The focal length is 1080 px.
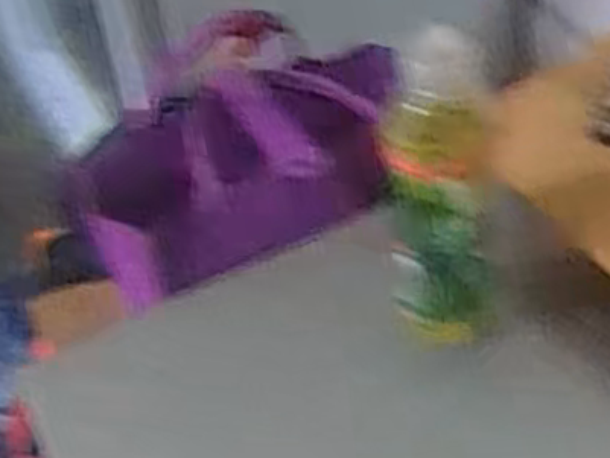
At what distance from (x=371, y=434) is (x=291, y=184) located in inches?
9.87

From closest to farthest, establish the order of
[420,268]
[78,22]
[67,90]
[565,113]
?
1. [420,268]
2. [565,113]
3. [78,22]
4. [67,90]

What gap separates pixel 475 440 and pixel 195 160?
35.5 centimetres

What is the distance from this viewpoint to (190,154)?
2.937 ft

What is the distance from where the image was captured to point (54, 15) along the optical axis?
1702 millimetres

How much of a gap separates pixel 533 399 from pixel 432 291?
104 mm

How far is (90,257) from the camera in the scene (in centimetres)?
130.2

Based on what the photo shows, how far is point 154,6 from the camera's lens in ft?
4.53

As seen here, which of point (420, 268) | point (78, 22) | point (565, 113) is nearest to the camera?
point (420, 268)

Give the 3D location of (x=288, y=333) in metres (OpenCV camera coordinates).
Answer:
(-0.012, 0.073, 0.752)

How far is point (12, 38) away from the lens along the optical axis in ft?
6.18

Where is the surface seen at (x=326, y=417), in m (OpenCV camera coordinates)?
(0.014, 0.123, 0.709)

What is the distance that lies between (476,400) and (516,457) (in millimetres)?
42

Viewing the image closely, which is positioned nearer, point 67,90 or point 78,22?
point 78,22

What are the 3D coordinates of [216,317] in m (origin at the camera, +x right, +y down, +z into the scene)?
(-0.064, 0.064, 0.791)

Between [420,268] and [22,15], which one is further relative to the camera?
[22,15]

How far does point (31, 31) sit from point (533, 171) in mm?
1220

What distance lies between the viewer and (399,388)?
2.289 ft

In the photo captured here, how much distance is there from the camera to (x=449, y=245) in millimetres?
689

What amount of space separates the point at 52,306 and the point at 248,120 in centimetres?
25.0

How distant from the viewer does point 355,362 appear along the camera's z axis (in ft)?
2.38

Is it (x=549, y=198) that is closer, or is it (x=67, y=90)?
(x=549, y=198)

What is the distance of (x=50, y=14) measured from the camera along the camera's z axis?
5.608 ft
